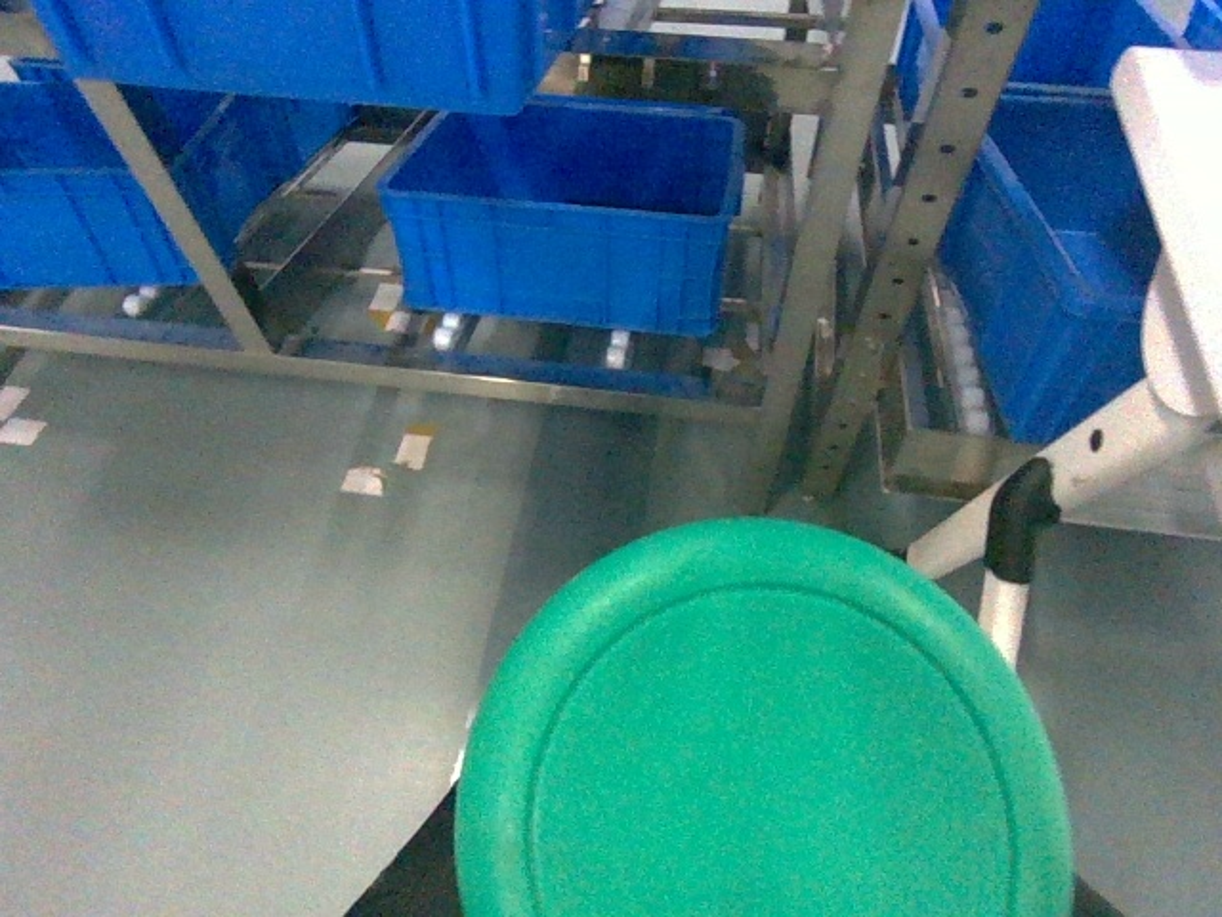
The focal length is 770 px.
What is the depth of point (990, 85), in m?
0.603
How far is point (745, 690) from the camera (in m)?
0.068
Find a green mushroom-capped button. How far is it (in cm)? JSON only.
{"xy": [762, 736], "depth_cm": 6.8}
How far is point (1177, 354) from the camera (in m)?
0.455
